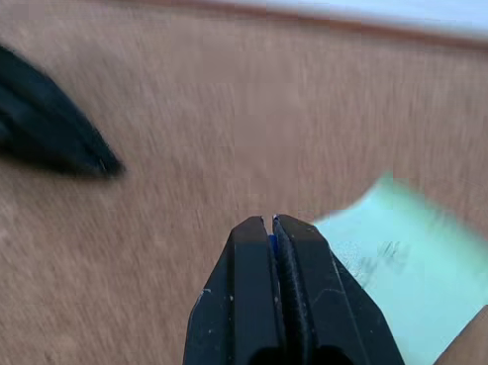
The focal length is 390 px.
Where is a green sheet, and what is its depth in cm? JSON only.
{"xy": [418, 284], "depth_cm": 12.5}
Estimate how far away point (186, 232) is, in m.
0.136
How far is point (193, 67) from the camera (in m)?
0.195
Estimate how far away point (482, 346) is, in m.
0.114
